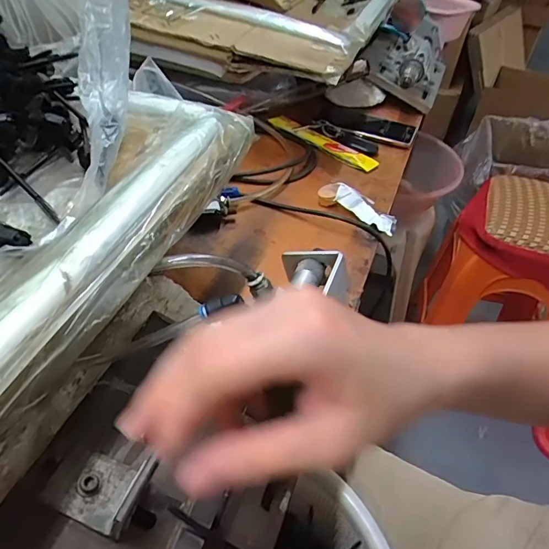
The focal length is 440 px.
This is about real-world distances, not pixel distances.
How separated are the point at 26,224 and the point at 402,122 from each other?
26.35 inches

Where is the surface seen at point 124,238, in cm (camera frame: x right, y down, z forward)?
(-9.1, -2.1, 26.8)

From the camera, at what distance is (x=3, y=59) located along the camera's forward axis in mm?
360

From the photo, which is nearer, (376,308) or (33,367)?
(33,367)

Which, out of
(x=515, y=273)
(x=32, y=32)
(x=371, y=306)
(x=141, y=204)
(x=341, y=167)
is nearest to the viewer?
(x=141, y=204)

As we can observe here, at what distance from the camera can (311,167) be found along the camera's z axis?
0.633 m

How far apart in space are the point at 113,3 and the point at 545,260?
2.951 ft

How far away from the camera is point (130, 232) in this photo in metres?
0.273

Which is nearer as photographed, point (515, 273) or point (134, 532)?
point (134, 532)

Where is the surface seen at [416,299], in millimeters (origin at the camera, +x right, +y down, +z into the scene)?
(463, 82, 1450)

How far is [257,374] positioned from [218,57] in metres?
0.585

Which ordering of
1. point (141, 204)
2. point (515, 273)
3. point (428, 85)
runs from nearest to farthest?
point (141, 204), point (428, 85), point (515, 273)

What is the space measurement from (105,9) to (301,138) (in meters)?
0.422

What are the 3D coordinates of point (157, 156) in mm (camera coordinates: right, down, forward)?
(-87, -88, 331)

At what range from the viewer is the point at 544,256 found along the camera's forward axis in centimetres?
90.1

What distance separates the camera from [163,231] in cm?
29.1

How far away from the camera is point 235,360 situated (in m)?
0.164

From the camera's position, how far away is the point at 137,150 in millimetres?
357

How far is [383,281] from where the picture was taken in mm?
1428

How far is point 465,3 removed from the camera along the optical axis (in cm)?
120.1

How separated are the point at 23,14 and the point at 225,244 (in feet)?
1.067

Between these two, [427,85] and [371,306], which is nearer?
[427,85]

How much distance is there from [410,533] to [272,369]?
1.407ft
